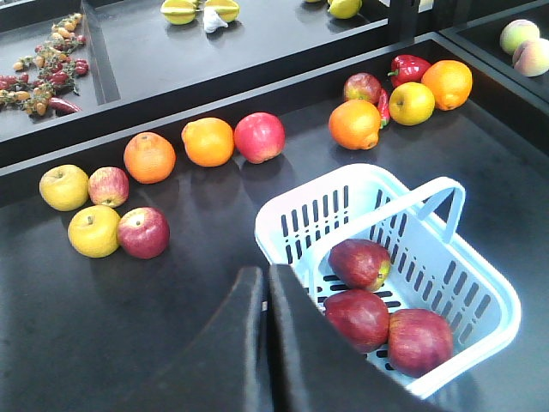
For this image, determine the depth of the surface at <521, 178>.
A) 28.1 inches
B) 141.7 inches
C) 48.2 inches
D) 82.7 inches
A
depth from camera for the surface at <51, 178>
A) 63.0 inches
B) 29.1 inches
B
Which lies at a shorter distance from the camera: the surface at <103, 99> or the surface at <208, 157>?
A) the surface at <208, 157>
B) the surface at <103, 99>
A
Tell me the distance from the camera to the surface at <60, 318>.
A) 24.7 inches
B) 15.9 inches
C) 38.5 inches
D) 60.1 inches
A
